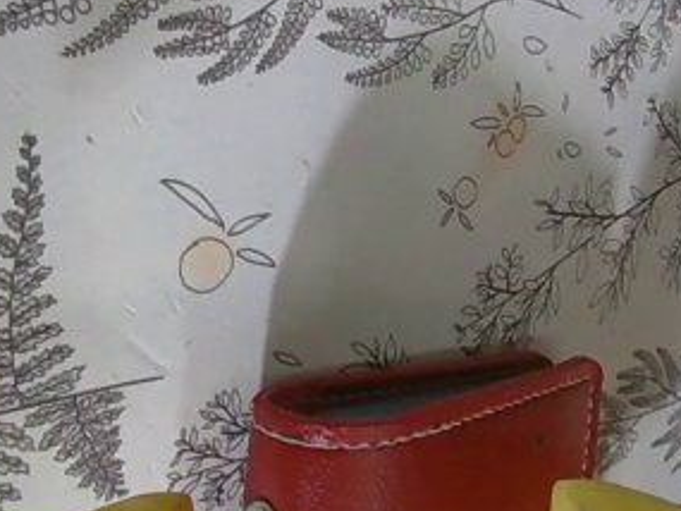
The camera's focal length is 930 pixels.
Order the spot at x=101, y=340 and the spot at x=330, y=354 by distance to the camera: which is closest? spot at x=101, y=340
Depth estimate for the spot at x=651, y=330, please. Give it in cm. 20.8
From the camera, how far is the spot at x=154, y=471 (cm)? 13.0
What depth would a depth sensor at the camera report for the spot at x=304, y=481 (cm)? 12.5
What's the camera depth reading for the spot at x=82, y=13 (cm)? 11.1
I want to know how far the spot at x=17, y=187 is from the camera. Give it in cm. 11.0
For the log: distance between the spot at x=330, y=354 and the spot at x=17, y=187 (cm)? 5.7
